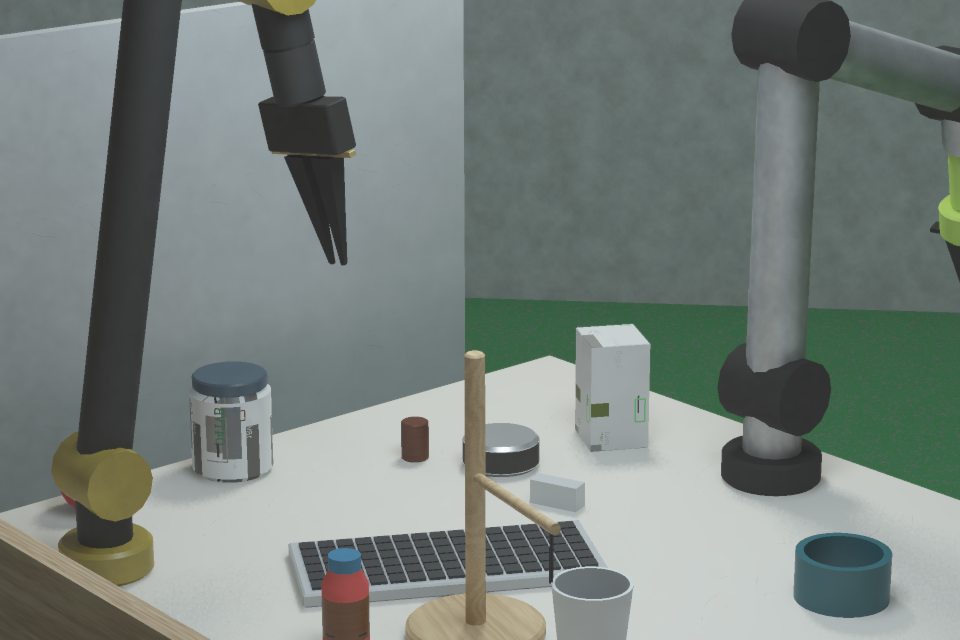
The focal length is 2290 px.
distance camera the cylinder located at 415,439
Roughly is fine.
Looks like 2.5 m.

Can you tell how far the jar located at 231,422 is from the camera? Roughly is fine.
Close to 2.5 m.

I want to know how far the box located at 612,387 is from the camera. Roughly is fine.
Roughly 2.6 m from the viewpoint.

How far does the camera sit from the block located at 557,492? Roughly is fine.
It's about 2.4 m away.

